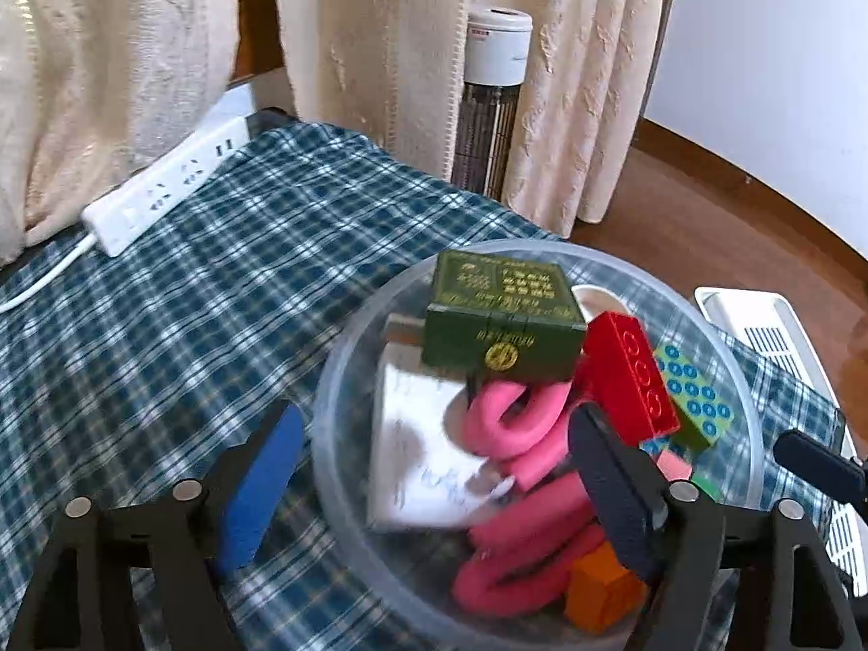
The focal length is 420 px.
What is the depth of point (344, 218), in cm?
30.8
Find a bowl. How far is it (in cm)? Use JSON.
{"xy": [339, 434], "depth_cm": 16.3}
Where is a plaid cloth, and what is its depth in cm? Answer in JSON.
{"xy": [111, 388], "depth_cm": 19.5}
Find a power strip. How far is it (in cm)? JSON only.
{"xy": [122, 214], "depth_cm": 26.8}
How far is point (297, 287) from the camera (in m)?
0.260
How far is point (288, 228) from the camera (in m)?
0.300
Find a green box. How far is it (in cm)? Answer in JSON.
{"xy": [500, 315], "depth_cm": 15.9}
